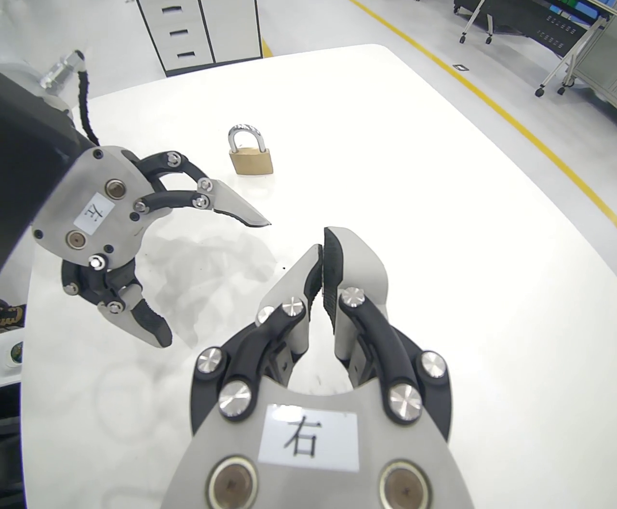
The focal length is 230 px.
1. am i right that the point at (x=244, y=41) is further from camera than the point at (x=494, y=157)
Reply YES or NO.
YES
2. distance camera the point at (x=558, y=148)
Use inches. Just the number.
59.8
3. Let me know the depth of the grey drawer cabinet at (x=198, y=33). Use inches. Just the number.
58.5
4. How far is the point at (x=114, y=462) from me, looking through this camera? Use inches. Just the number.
5.5
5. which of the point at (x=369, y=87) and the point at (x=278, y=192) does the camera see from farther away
point at (x=369, y=87)
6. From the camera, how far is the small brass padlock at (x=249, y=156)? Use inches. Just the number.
10.1
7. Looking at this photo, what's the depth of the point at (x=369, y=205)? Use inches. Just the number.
9.9
